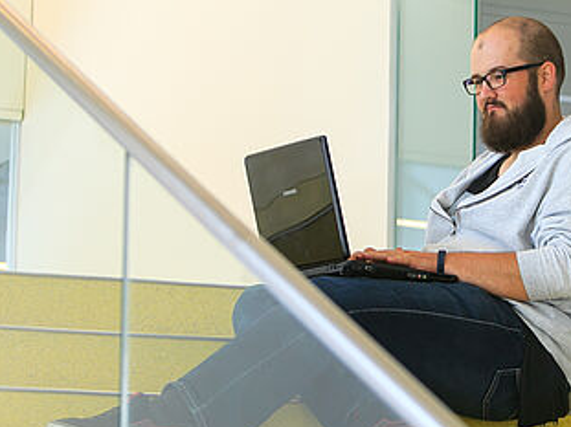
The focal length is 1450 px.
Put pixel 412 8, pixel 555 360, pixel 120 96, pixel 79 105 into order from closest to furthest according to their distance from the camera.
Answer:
pixel 79 105 → pixel 555 360 → pixel 412 8 → pixel 120 96

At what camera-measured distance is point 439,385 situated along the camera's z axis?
2855 mm

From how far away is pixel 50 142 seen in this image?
2128mm

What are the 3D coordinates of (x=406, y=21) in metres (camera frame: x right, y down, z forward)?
(0.39, -0.61, 4.62)

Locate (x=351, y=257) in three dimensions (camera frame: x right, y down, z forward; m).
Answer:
(0.14, 0.10, 3.16)

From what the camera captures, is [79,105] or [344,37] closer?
[79,105]

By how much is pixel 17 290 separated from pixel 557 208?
4.22 ft

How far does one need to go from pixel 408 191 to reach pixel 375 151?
0.93 ft

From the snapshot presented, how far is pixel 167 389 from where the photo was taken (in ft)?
5.83

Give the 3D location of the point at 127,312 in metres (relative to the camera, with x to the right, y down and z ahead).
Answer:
(-0.20, 0.13, 1.86)

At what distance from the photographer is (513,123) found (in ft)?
10.9

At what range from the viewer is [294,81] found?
4.95 m

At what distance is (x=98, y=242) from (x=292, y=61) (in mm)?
3097

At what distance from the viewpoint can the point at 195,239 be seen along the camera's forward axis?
67.7 inches

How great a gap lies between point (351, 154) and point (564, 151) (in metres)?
1.66

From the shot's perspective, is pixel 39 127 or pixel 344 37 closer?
pixel 39 127

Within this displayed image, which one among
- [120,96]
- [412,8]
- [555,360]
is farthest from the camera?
[120,96]

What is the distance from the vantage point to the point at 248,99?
16.7 feet

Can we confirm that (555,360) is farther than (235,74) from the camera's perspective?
No

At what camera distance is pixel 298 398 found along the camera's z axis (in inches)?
59.5

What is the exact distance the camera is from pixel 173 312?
70.4 inches

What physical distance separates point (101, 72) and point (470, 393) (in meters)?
3.19

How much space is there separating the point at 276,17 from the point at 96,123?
10.3 feet
